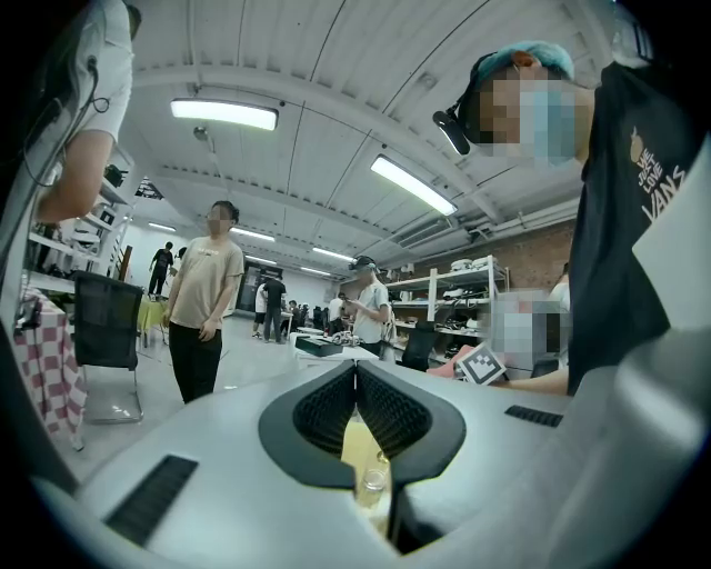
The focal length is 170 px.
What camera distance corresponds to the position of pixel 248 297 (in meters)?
5.391

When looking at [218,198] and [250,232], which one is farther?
[250,232]

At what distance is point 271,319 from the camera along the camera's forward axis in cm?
435.5

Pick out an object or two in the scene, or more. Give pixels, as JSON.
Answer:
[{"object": "cup", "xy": [372, 480]}]

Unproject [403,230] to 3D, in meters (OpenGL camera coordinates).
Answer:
(0.998, 1.172, -3.552)

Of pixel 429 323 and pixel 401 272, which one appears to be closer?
pixel 429 323

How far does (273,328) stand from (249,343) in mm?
1157

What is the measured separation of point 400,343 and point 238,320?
5890 millimetres

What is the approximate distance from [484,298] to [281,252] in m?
5.732

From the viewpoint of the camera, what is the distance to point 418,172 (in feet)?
6.695

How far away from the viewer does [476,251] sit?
298.9 centimetres

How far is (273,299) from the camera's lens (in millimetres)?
4325

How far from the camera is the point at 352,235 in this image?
14.183ft

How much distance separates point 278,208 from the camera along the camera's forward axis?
3.398 metres

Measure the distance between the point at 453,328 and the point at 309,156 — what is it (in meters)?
3.347

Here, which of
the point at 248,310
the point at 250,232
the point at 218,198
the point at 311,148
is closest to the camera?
the point at 311,148

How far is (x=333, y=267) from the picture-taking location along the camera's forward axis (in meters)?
5.665

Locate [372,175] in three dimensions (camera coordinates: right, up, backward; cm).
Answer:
(20.8, 161.2, -223.3)
